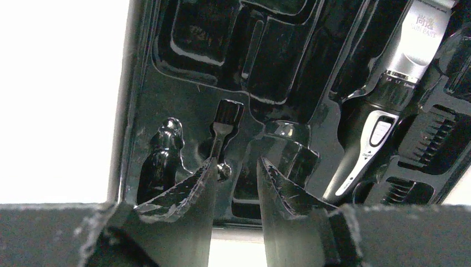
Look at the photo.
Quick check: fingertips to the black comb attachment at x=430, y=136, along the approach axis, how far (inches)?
1.3
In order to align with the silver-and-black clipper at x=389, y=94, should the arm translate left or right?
right
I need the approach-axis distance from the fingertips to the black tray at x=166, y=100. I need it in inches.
0.6
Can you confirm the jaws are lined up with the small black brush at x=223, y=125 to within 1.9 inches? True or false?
True.
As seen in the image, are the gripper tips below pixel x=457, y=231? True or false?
False.
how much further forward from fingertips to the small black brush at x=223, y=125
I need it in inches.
0.5
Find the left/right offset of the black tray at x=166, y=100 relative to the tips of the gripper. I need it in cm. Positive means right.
-3.8
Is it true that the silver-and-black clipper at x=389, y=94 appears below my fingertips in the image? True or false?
False.
